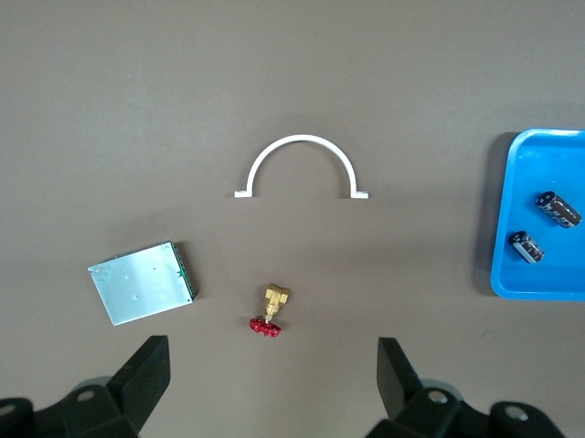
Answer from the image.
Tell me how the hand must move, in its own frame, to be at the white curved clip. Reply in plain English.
It's 2cm to the right, 15cm up and 36cm forward.
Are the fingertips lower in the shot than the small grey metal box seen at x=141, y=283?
Yes.
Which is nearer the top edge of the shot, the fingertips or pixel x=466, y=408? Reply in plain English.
The fingertips are nearer the top of the shot than pixel x=466, y=408.
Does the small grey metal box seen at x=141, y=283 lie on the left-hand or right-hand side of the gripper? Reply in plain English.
Pretty sure it's left.
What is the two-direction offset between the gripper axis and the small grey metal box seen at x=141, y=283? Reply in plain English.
In the gripper's own frame, pointing the fingers straight at the small grey metal box seen at x=141, y=283 calls for a shift of 22cm to the left and 6cm down.
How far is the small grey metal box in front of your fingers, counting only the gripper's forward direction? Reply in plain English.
36cm in the pointing direction.
